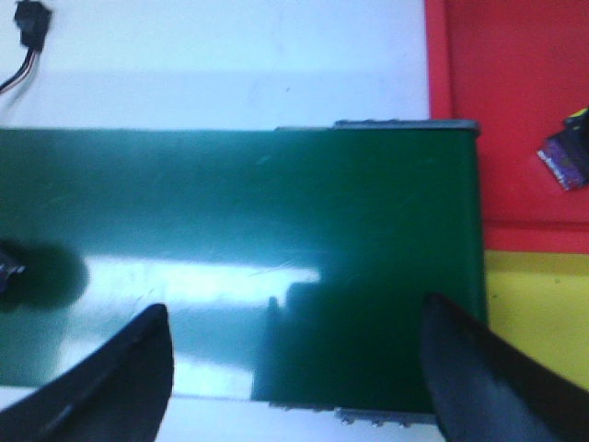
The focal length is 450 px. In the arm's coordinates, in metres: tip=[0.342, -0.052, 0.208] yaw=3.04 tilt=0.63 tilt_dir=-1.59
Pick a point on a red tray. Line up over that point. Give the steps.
Red tray: pixel (515, 110)
Where the gripper would land: (317, 334)
Error right in the picture ≈ 0.141 m
Error up in the picture ≈ 0.146 m
Picture right, in the arm's axes = (cos(yaw), sin(yaw)) = (cos(3.04), sin(3.04)) = (-0.995, 0.101)
Picture up, in the arm's axes = (-sin(yaw), cos(yaw)) = (-0.101, -0.995)
Move = error right × picture right + error up × picture up = 0.141 × (-0.995, 0.101) + 0.146 × (-0.101, -0.995) = (-0.155, -0.131) m
New position = tip + move = (0.342, -0.052) + (-0.155, -0.131) = (0.187, -0.183) m
Length of the move = √((-0.155)² + (-0.131)²) = 0.203 m
Already lined up (within 0.02 m)? 0.203 ≥ 0.02, so no
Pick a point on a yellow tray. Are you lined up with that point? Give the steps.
Yellow tray: pixel (538, 314)
Where the gripper would land: (317, 334)
Error right in the picture ≈ 0.138 m
Error up in the picture ≈ 0.009 m
Picture right, in the arm's axes = (cos(yaw), sin(yaw)) = (cos(3.04), sin(3.04)) = (-0.995, 0.101)
Picture up, in the arm's axes = (-sin(yaw), cos(yaw)) = (-0.101, -0.995)
Move = error right × picture right + error up × picture up = 0.138 × (-0.995, 0.101) + 0.009 × (-0.101, -0.995) = (-0.138, 0.005) m
New position = tip + move = (0.342, -0.052) + (-0.138, 0.005) = (0.204, -0.047) m
Length of the move = √((-0.138)² + 0.005²) = 0.138 m
Lined up (within 0.02 m)? 0.138 ≥ 0.02, so no
